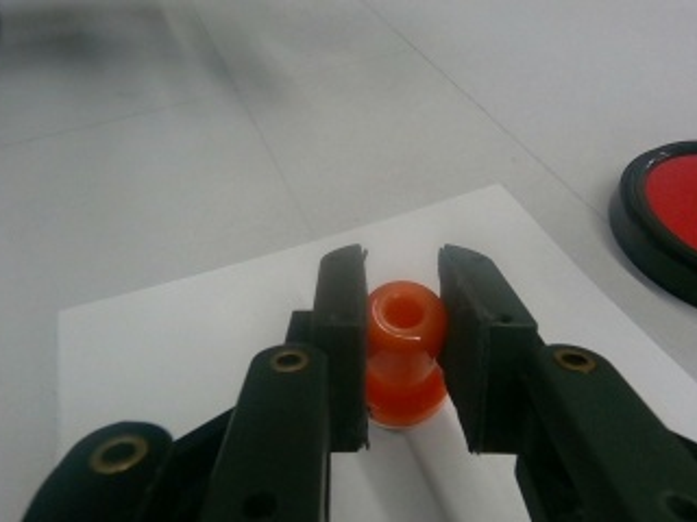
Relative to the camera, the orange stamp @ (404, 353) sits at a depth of 3.3 in.
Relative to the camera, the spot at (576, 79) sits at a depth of 8.4 in.
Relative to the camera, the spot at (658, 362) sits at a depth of 4.8 in.
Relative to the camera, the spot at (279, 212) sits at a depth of 6.5 in.
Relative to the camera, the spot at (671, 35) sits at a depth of 9.4 in.
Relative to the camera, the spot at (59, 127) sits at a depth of 8.0 in.
